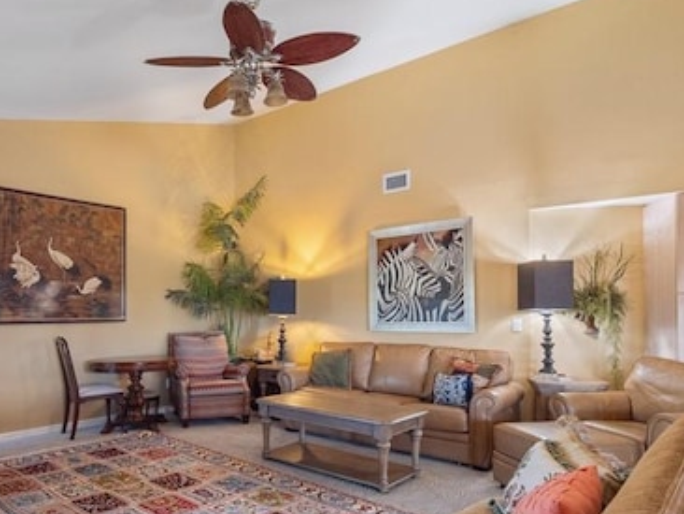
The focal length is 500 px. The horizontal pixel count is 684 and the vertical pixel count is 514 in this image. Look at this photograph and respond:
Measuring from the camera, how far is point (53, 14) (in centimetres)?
289

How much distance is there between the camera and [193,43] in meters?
3.80

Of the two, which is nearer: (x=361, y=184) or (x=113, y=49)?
(x=113, y=49)

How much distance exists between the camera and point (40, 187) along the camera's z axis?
4596 mm

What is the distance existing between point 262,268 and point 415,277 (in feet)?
6.87

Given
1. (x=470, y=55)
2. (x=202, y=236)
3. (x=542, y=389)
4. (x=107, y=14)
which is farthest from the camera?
(x=202, y=236)

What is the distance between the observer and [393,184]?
18.4 feet

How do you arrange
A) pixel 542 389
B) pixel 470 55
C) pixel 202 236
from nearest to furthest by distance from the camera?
1. pixel 542 389
2. pixel 470 55
3. pixel 202 236

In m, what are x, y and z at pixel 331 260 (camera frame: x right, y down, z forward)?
(-0.17, 0.08, 5.97)

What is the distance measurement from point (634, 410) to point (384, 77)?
12.7 feet

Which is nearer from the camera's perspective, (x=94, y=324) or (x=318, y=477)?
(x=318, y=477)

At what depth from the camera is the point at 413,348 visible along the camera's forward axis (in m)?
5.02

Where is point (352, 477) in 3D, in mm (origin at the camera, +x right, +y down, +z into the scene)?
(60, 1572, 3450)

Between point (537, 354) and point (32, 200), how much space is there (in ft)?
16.4

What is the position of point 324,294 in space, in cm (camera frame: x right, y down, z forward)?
(-25, 47, 600)

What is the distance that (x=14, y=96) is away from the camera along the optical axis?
3.88m

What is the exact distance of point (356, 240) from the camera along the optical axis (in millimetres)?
5813

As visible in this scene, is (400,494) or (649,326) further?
(649,326)

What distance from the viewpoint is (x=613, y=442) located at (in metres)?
3.23

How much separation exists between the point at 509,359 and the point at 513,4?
2921 mm

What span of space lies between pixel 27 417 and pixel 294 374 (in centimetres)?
271

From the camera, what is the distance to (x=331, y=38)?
3.04m

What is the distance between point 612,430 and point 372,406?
1468mm
